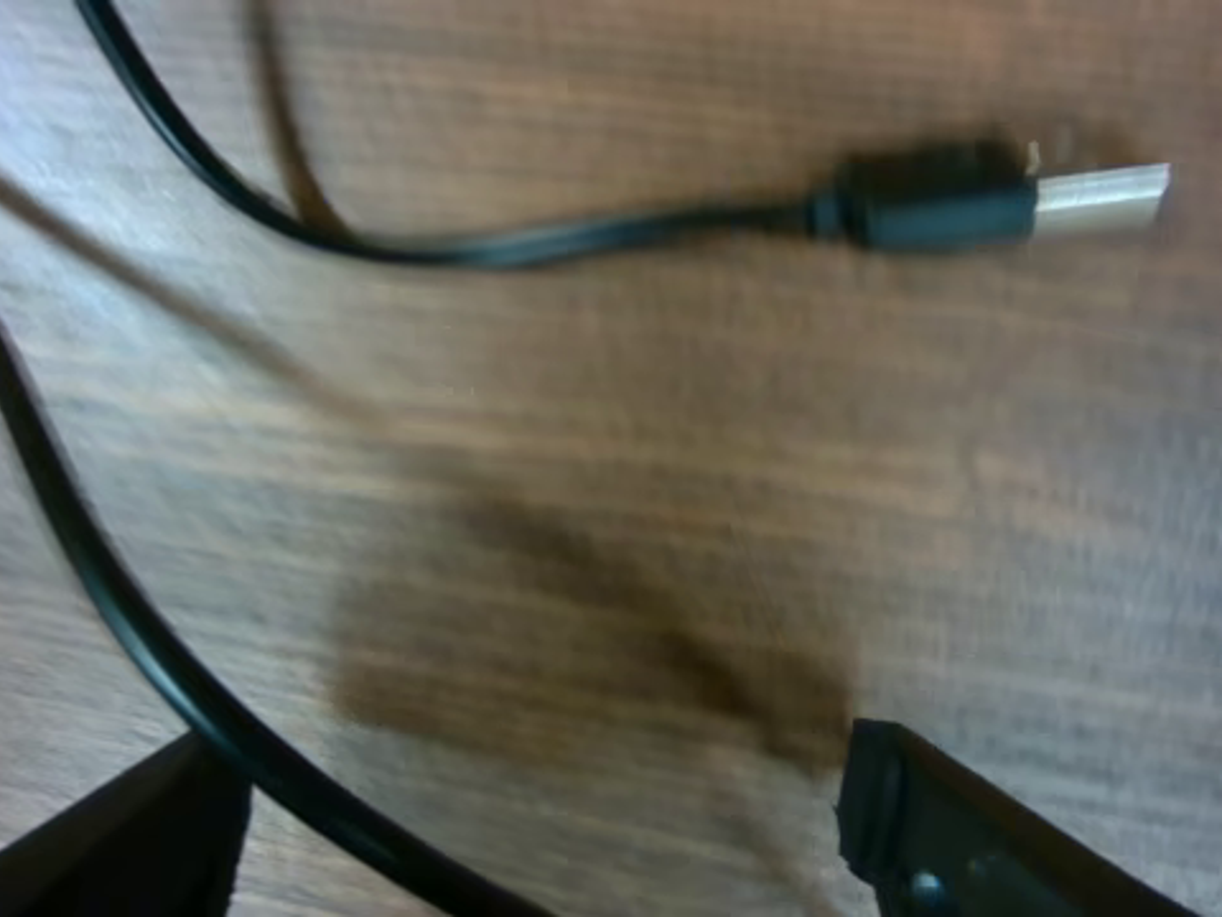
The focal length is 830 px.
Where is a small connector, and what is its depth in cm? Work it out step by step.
Location: (966, 192)
Opposite edges: (811, 211), (1167, 170)
Apparent span = sqrt((1167 - 811)^2 + (211 - 170)^2) = 358 px
Actual span: about 3.8 cm
Distance = focal length * actual span / apparent span = 830 * 3.8 / 358 = 8.8 cm
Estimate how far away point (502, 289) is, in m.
0.098
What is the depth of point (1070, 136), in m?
0.089
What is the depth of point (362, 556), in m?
0.104
